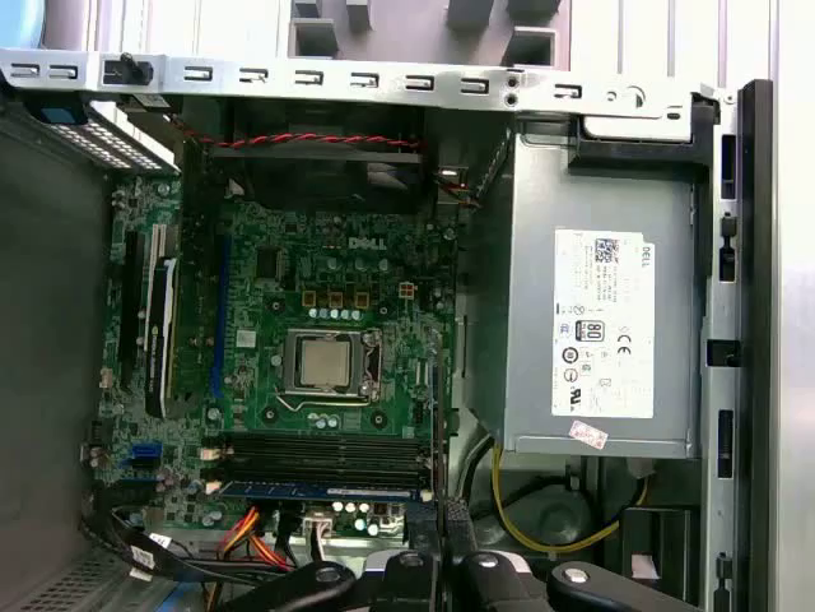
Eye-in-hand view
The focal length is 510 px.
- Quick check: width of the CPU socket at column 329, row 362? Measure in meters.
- 0.045 m or so.
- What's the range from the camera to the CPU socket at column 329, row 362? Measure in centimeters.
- It's 34.3 cm away.
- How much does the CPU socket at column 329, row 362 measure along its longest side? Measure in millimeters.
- Somewhere around 64 mm.
